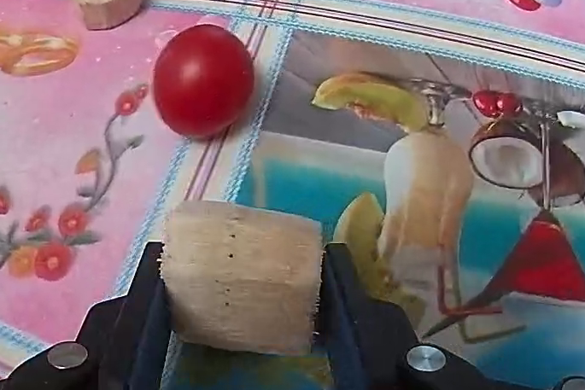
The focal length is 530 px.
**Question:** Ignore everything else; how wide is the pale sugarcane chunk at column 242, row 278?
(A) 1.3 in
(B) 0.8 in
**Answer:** A

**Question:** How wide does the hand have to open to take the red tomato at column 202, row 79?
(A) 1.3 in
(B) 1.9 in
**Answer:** A

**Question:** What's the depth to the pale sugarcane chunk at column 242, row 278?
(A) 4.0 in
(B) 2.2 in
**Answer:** A

